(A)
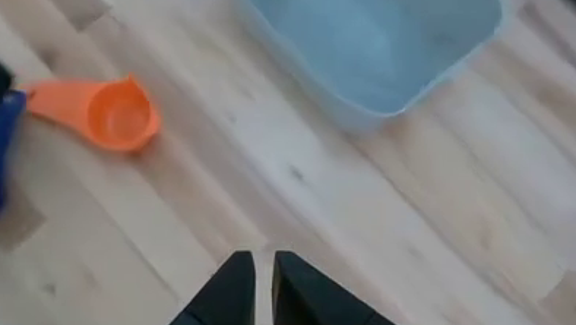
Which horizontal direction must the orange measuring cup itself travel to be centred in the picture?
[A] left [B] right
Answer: B
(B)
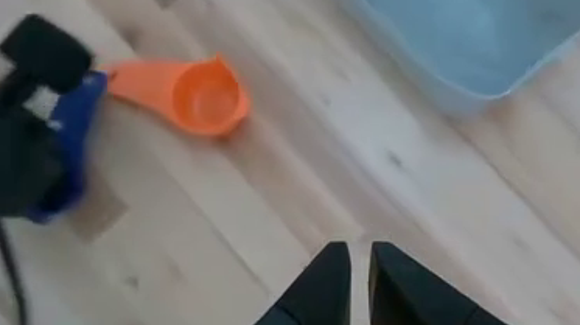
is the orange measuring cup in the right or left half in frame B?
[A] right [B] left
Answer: B
